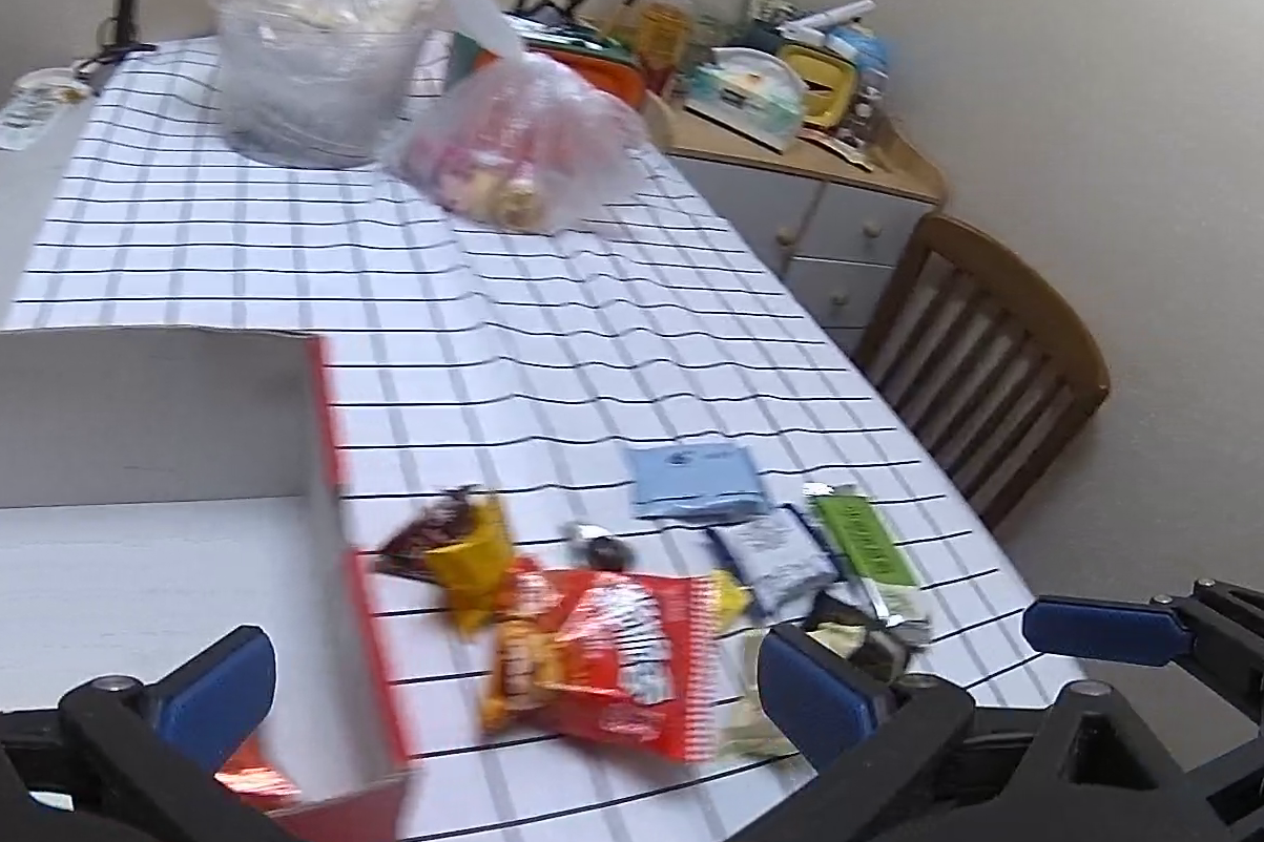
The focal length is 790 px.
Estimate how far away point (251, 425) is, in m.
0.367
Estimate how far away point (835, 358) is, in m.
0.673
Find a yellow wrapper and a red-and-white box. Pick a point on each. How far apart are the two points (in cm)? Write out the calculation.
Yellow wrapper: pixel (475, 567), depth ≈ 36.3 cm
Red-and-white box: pixel (327, 419), depth ≈ 31.0 cm
Gap in the image plane ≈ 8.8 cm
Depth gap = 36.3 - 31.0 = 5.3 cm
Total distance = sqrt(gap in the image plane^2 + depth gap^2) = sqrt(8.8^2 + 5.3^2) = 10.3 cm
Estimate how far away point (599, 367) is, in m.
0.566
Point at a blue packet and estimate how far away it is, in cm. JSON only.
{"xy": [693, 476], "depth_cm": 48.1}
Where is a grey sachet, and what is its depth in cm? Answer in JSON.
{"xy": [773, 561], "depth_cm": 43.9}
